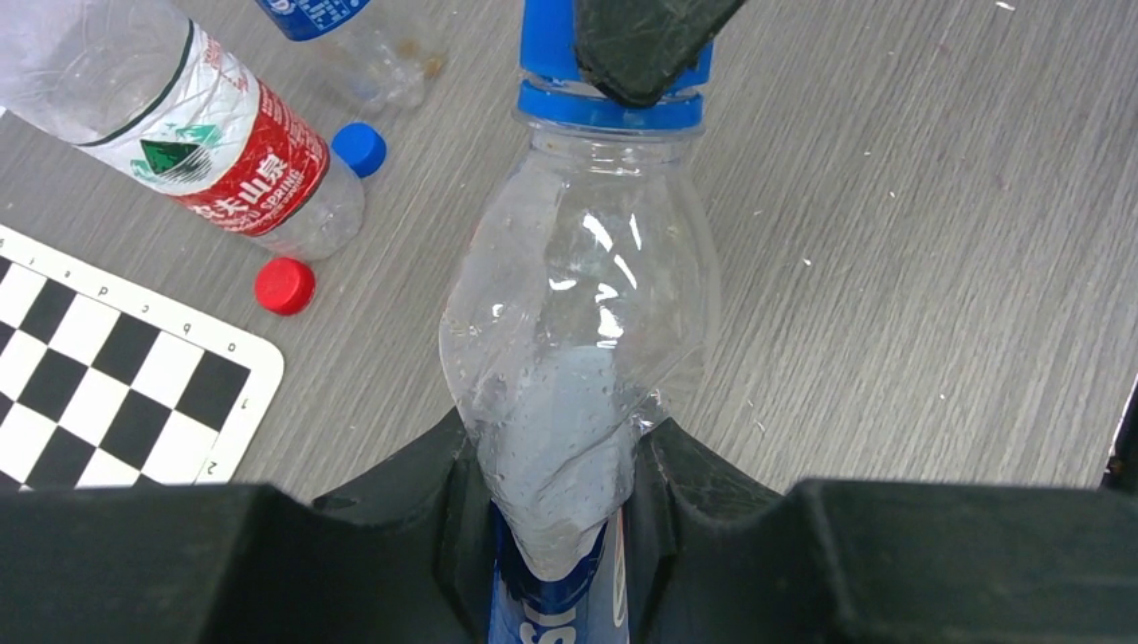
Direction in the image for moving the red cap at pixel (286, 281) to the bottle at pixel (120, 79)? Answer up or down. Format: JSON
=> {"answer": "up"}
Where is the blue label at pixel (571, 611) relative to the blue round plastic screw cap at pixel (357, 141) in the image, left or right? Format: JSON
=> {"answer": "right"}
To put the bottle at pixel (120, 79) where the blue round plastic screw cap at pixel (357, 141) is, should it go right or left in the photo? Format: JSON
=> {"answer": "right"}
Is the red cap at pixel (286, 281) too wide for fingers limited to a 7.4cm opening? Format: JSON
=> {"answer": false}
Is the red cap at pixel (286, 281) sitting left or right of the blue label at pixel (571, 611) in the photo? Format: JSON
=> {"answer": "left"}
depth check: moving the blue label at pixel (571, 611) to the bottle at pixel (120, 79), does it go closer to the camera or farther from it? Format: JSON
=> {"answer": "farther"}
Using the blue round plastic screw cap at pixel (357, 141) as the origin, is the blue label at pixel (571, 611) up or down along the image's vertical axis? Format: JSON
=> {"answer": "down"}
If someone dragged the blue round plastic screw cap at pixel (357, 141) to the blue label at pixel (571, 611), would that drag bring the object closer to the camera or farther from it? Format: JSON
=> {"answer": "closer"}
